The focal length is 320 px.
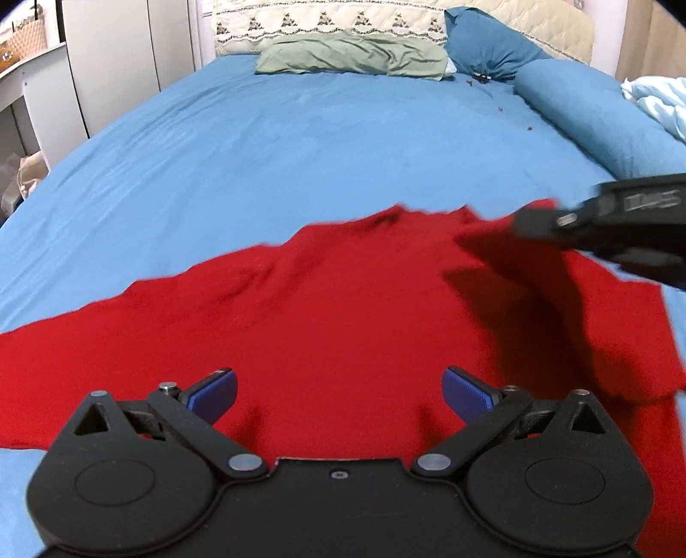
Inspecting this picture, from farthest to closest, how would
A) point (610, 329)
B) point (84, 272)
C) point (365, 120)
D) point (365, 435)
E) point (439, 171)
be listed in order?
point (365, 120) > point (439, 171) > point (84, 272) > point (610, 329) > point (365, 435)

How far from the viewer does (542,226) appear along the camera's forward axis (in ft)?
0.471

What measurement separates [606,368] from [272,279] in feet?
0.959

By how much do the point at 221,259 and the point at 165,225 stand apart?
101mm

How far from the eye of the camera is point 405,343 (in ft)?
0.710

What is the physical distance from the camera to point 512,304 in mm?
241

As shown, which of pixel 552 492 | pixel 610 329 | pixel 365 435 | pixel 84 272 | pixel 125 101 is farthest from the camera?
pixel 125 101

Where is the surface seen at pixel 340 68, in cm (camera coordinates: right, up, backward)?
(-0.3, 70.9, -81.3)

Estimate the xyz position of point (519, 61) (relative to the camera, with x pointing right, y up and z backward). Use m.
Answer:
(0.692, 0.910, -0.838)

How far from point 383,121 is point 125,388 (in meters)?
0.546

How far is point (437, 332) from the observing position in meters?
0.224

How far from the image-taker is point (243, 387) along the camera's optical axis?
19.3cm

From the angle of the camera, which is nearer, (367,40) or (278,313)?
(278,313)

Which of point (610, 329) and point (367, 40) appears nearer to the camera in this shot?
point (610, 329)

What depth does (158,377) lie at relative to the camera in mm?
190

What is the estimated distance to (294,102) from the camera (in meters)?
0.579

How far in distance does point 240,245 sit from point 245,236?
14mm

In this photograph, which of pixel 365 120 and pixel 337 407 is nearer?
pixel 337 407

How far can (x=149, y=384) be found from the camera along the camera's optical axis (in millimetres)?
185

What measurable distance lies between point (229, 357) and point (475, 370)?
169mm

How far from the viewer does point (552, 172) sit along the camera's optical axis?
16.94 inches

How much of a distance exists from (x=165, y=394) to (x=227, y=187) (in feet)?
1.043

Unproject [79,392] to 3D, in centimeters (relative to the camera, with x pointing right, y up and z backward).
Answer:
(-19.6, -7.2, -17.1)
